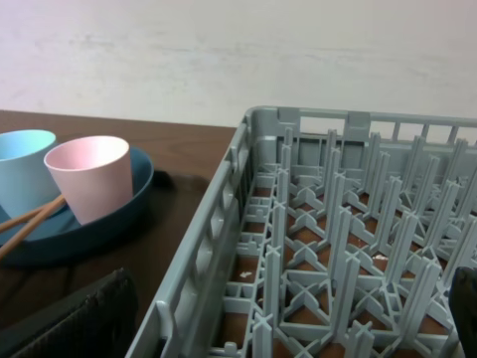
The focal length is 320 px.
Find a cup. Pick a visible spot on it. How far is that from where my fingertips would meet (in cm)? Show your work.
Where the fingertips would meet: at (285, 296), depth ≈ 9.5 cm
Cup: at (95, 155), depth ≈ 35.1 cm
Forward = object depth − fingertip depth = 35.1 − 9.5 = 25.6 cm
Right of the fingertips ≈ -20.8 cm
Down from the fingertips ≈ -5.9 cm
Total distance = √(forward² + right² + down²) = √(25.6² + (-20.8)² + (-5.9)²) = 33.5 cm
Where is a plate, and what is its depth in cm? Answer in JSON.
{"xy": [61, 240], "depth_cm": 28.3}
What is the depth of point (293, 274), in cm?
29.1
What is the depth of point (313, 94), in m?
0.58
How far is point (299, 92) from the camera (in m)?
0.58
